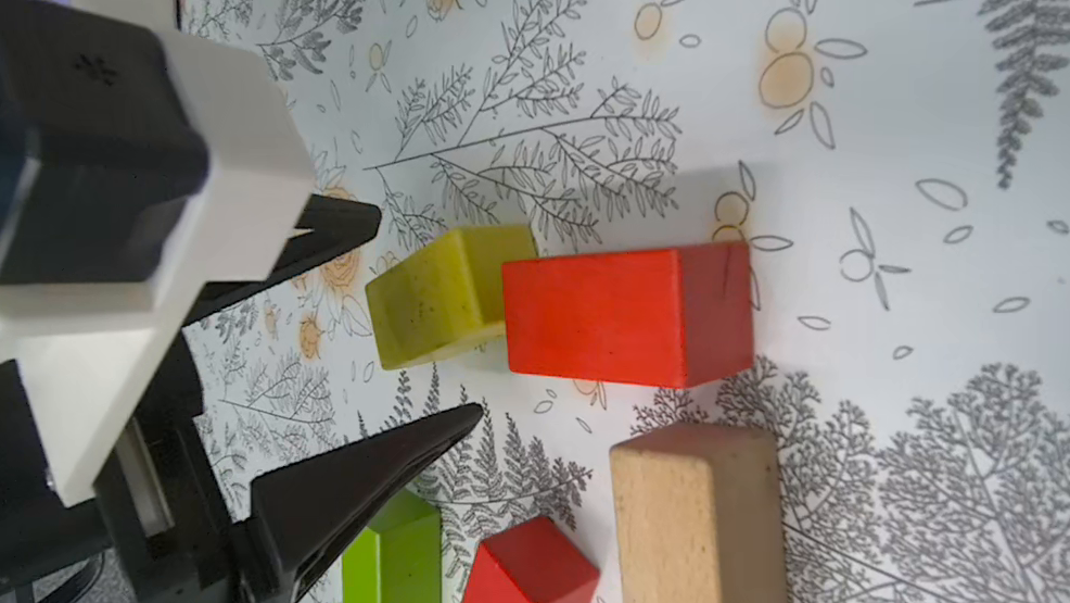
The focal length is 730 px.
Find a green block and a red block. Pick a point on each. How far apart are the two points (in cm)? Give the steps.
Green block: pixel (395, 554), depth ≈ 27.7 cm
Red block: pixel (626, 318), depth ≈ 16.6 cm
Gap in the image plane ≈ 10.6 cm
Depth gap = 27.7 − 16.6 = 11.1 cm
Straight-line distance = √(gap in the image plane² + depth gap²) = √(10.6² + 11.1²) = 15.3 cm
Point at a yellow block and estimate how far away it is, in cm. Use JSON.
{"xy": [438, 310], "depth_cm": 22.3}
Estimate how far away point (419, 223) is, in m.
0.273
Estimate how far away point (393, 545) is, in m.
0.276
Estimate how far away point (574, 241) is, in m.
0.216
